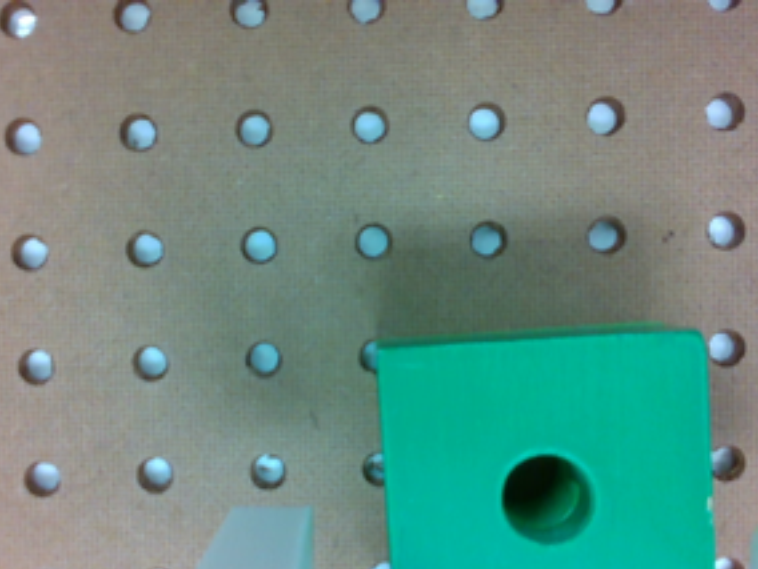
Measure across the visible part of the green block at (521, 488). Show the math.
Actual size ≈ 5.9 cm
Edge pixels: (389, 494), (712, 481)
Apparent size = √((712 - 389)² + (494 - 481)²) = 323 px
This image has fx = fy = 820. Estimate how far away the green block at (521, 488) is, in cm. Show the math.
Depth = focal length × actual size / apparent size = 820 × 5.9 / 323 = 15.0 cm
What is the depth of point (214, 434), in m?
0.183
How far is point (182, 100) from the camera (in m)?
0.178
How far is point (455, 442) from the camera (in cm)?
15.1
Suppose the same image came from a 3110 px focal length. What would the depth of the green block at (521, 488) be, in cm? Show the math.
Depth = focal length × actual size / apparent size = 3110 × 5.9 / 323 = 56.8 cm
